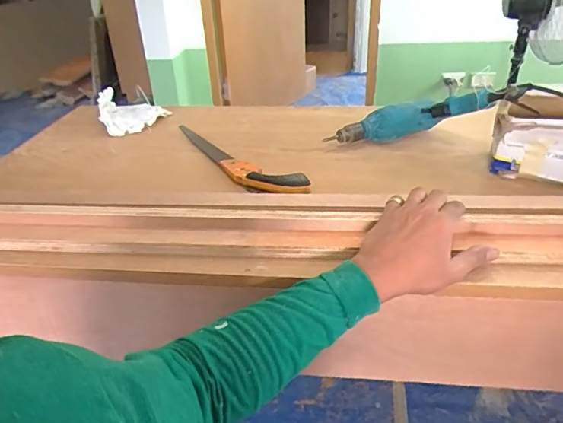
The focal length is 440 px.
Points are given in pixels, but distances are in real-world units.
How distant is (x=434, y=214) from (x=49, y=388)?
1.354 ft

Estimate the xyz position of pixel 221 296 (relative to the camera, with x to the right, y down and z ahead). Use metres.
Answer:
(-0.072, 0.103, 0.532)

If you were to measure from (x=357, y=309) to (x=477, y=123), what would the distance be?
56.9cm

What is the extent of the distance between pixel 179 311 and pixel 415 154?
1.586 ft

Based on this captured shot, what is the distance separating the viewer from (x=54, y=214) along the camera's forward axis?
0.58m

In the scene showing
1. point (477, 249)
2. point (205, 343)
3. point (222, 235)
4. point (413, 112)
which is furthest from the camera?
point (413, 112)

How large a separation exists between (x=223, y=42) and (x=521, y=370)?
1.97m

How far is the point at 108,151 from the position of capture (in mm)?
820

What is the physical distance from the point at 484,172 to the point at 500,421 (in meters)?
0.63

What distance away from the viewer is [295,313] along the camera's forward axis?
0.45m

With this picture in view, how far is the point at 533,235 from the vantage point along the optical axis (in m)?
0.52

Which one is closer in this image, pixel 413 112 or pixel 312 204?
pixel 312 204

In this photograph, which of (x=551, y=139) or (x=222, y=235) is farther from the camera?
(x=551, y=139)

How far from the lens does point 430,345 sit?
54.4 cm

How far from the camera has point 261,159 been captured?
78.1 cm

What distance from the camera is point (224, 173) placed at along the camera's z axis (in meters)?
0.71

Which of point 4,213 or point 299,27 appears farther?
point 299,27

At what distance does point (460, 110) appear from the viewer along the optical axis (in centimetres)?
76.6

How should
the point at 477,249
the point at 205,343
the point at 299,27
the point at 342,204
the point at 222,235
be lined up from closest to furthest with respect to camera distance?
the point at 205,343, the point at 477,249, the point at 222,235, the point at 342,204, the point at 299,27

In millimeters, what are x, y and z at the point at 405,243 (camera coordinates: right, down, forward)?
(134, 34, 473)

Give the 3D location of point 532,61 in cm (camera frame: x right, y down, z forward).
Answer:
(99.1, -59.4, 173.9)

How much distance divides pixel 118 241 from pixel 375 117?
49.1cm

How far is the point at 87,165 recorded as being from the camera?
0.79 m
